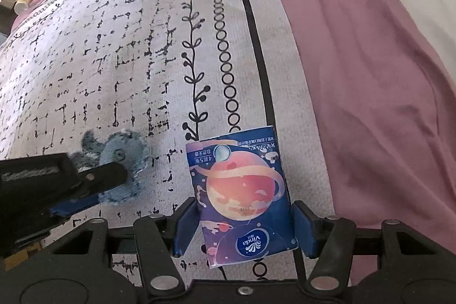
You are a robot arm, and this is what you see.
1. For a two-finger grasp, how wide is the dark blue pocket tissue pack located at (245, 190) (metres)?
0.045 m.
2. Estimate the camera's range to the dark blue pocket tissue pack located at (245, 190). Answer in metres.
0.129 m.
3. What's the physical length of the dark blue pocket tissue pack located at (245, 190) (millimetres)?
64 mm.
